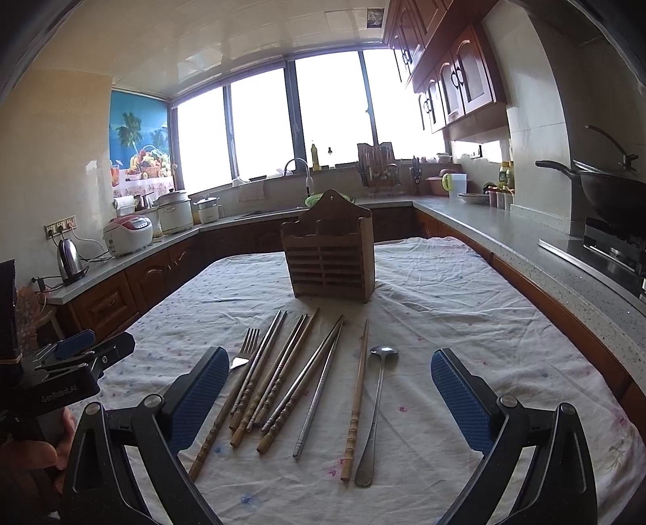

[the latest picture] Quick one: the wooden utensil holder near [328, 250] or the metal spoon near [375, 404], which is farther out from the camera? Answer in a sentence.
In terms of distance to the camera, between the metal spoon near [375, 404] and the wooden utensil holder near [328, 250] the larger belongs to the wooden utensil holder.

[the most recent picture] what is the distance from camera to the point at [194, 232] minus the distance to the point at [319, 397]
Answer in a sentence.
Behind the point at [319, 397], at a greater camera distance, sits the point at [194, 232], by 1197 mm.

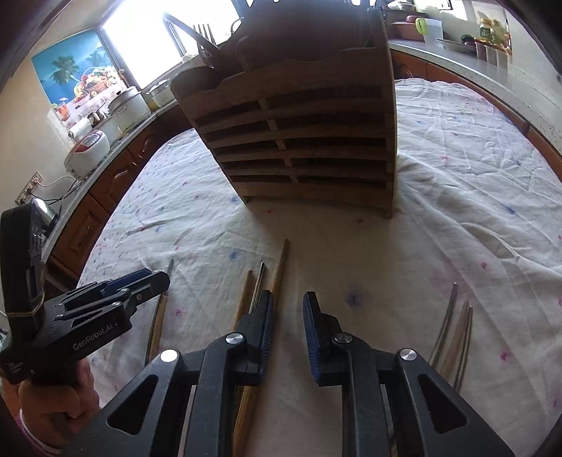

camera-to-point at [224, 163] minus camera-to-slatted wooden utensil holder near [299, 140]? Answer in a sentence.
The distance from the camera to the point at [224, 163] exceeds that to the slatted wooden utensil holder near [299, 140] by 46 mm.

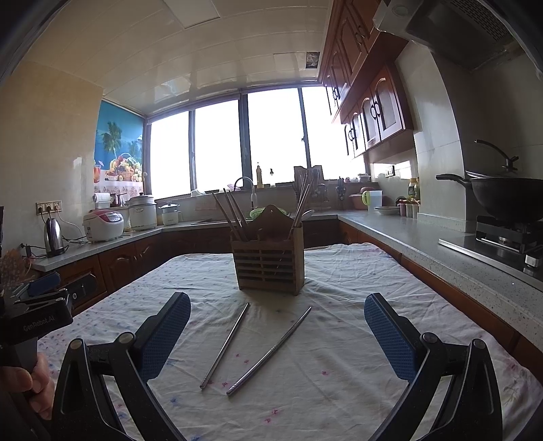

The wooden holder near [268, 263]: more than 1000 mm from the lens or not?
No.

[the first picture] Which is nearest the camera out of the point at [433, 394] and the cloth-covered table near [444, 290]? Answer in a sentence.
Between the point at [433, 394] and the cloth-covered table near [444, 290], the one closer to the camera is the point at [433, 394].

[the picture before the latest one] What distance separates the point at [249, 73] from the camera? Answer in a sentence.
The camera sees the point at [249, 73] at a depth of 88 mm.

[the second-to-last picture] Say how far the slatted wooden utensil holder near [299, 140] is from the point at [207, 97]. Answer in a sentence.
Taking depth into account, the slatted wooden utensil holder near [299, 140] and the point at [207, 97] are 66 mm apart.

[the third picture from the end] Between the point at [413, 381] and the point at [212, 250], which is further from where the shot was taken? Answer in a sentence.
For the point at [212, 250] versus the point at [413, 381], the deeper object is the point at [212, 250].

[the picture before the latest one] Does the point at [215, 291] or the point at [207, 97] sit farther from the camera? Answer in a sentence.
Ranking the point at [215, 291] and the point at [207, 97] by depth, the farther comes out as the point at [215, 291].

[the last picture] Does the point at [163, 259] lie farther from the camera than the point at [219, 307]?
Yes.

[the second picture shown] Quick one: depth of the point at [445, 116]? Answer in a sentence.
In camera coordinates, the point at [445, 116] has a depth of 190 mm.

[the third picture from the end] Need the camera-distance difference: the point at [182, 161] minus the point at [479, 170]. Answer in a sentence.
Behind the point at [479, 170], at a greater camera distance, sits the point at [182, 161], by 665 mm.

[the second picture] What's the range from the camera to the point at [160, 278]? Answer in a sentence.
Seen from the camera, the point at [160, 278] lies at a depth of 151 mm.

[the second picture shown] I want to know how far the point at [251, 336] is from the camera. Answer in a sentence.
Looking through the camera, the point at [251, 336] is about 84 mm away.

